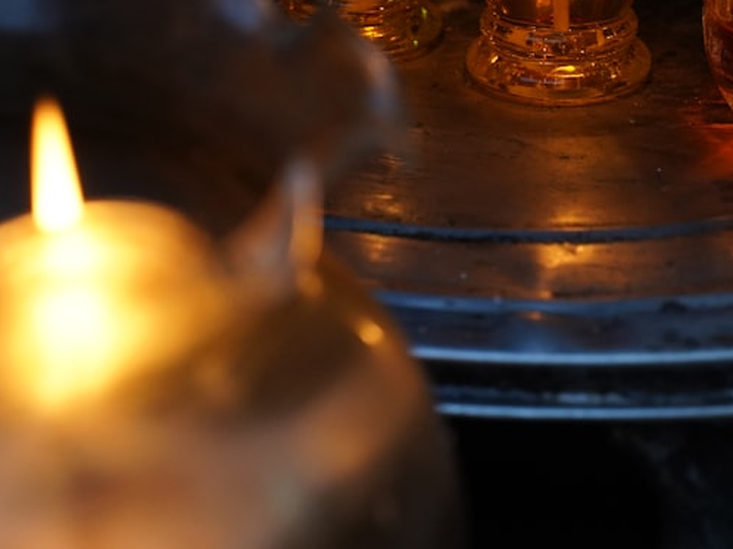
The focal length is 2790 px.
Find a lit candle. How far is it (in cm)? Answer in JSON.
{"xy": [80, 296], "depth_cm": 46.3}
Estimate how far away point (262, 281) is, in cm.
45.5
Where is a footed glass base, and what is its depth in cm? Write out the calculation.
Pixel: (558, 62)
Edges: (465, 61), (651, 62)
Span in the image = √((651 - 465)² + (62 - 61)²) = 186 px
True span ≈ 5.0 cm
Depth = focal length · true span / span in the image = 2790 · 5.0 / 186 = 75.0 cm
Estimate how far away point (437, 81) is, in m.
0.76
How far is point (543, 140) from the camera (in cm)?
71.6
